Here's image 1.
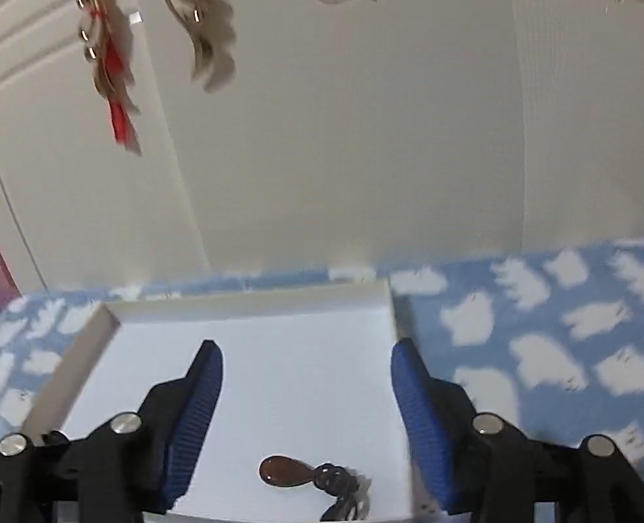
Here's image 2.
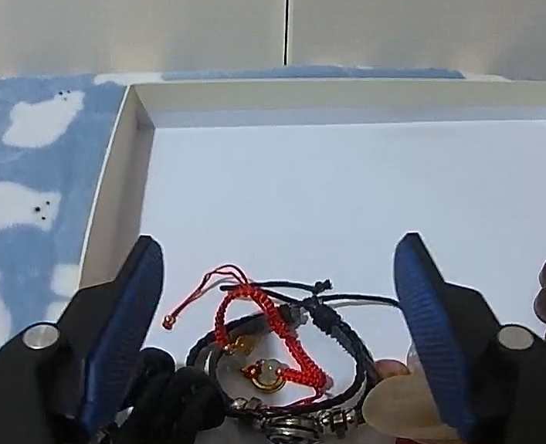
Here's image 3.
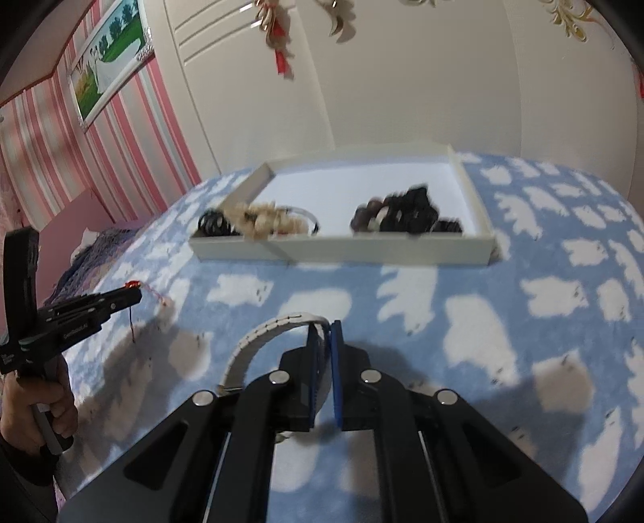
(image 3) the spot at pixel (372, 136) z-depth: 17.0 inches
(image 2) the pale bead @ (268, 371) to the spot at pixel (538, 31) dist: 16.0 inches
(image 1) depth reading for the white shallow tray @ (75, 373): 14.0 inches
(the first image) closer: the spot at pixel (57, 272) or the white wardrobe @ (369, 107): The white wardrobe @ (369, 107)
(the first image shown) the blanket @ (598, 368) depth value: 10.8 inches
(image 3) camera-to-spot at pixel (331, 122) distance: 17.0 inches
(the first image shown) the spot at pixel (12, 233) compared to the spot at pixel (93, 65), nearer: The spot at pixel (93, 65)
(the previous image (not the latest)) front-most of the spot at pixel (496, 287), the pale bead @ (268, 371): The pale bead @ (268, 371)
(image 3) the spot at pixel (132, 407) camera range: 5.8 inches
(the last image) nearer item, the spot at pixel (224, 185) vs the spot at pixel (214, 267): The spot at pixel (214, 267)
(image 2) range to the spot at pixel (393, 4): 13.8 inches
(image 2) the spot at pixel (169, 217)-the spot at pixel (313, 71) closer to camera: The spot at pixel (169, 217)
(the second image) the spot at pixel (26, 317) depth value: 7.4 inches
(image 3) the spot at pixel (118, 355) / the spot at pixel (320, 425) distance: 9.5 inches
